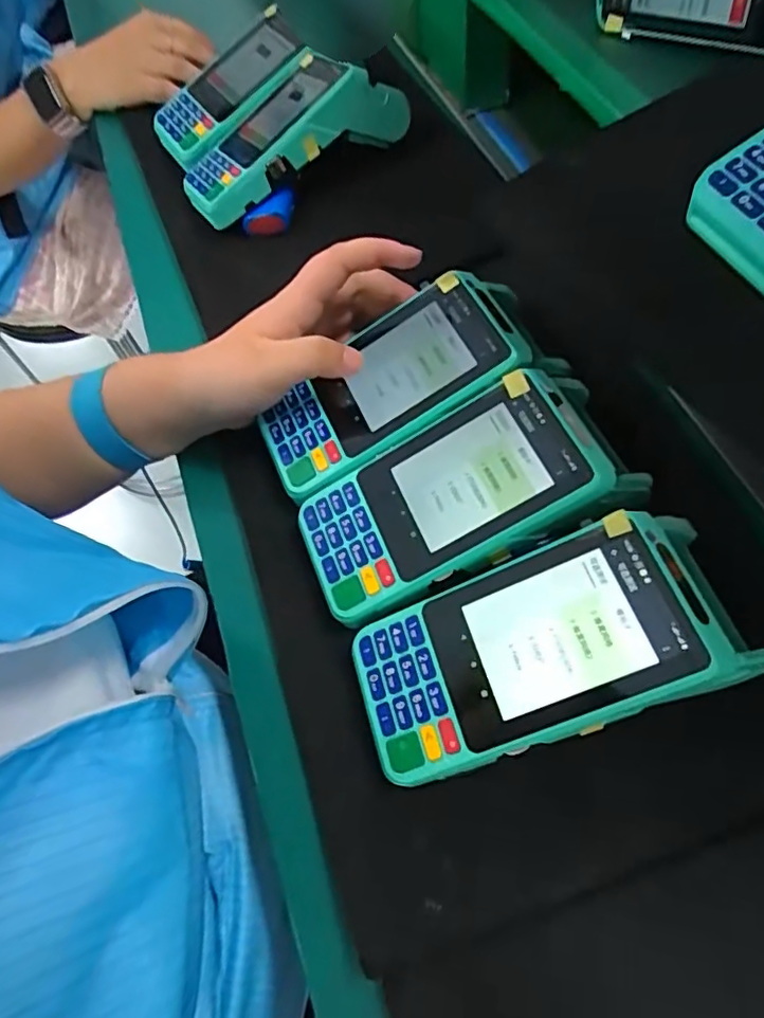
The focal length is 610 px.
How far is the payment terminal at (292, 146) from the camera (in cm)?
44.4
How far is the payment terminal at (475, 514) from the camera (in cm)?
30.4
